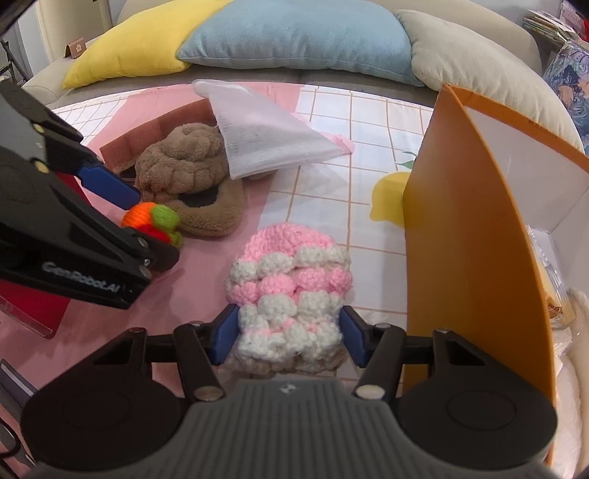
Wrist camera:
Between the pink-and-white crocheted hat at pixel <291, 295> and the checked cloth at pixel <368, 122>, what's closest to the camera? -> the pink-and-white crocheted hat
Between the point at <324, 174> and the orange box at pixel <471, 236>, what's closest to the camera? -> the orange box at pixel <471, 236>
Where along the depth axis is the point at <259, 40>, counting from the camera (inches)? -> about 14.3 inches
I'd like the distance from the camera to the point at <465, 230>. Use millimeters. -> about 113 millimeters
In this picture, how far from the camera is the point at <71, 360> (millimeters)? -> about 146 millimeters
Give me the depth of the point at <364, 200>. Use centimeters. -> about 23.4 centimeters
